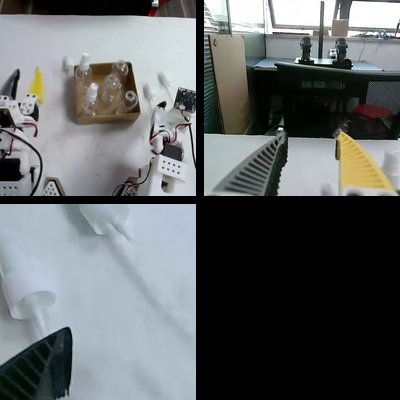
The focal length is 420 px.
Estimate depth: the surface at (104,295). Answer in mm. 232
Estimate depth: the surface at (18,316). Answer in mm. 210
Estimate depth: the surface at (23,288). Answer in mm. 208
